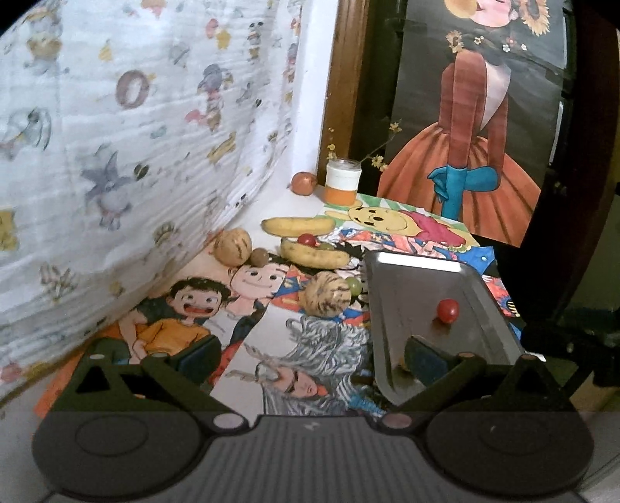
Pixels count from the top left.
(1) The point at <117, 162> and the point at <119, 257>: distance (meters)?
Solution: 0.085 m
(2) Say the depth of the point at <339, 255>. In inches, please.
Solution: 16.4 in
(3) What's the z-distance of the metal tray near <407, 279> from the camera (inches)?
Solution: 17.1 in
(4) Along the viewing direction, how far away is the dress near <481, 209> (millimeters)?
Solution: 883 mm
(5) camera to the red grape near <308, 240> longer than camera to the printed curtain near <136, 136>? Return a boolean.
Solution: true
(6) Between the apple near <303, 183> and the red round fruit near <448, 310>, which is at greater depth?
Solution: the apple
